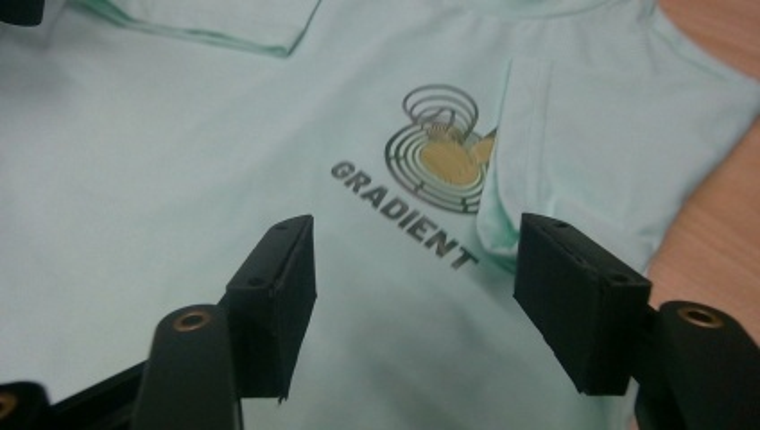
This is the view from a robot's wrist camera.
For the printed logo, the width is 4.1cm.
